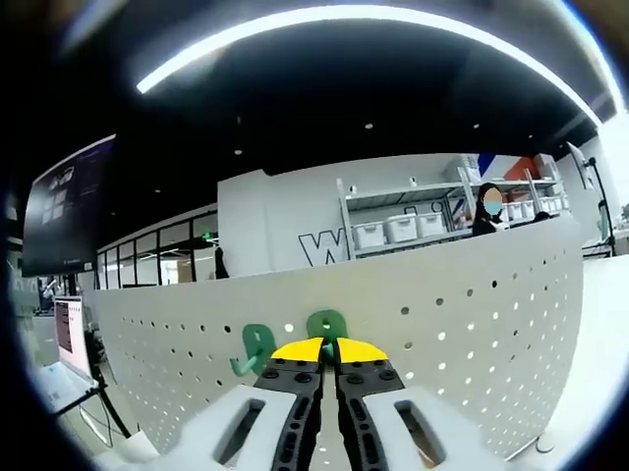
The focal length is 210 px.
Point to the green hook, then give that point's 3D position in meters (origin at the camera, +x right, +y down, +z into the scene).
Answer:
(327,323), at (0.001, 0.053, 0.126)

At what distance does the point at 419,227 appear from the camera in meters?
1.986

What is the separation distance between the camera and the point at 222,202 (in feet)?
8.597

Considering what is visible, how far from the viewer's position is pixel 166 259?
3310 millimetres

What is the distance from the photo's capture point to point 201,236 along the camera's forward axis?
3.294m

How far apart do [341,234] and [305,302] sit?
2547mm

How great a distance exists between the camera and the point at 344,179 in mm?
2729

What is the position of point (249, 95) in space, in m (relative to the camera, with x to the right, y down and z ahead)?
(-0.790, -1.479, 1.621)

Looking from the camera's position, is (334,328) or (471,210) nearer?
(334,328)

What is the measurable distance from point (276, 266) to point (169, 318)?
2509mm

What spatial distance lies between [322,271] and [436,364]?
109mm

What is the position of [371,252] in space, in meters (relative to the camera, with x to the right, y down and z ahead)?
(0.469, 0.122, 2.126)

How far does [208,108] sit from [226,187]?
1254mm

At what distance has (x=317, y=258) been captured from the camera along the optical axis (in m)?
2.628

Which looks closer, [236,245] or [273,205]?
[236,245]

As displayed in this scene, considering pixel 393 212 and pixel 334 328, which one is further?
pixel 393 212

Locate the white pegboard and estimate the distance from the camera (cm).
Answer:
(472, 334), 11.5 cm

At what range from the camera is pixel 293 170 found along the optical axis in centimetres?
281.8

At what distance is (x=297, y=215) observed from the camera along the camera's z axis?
8.796 feet
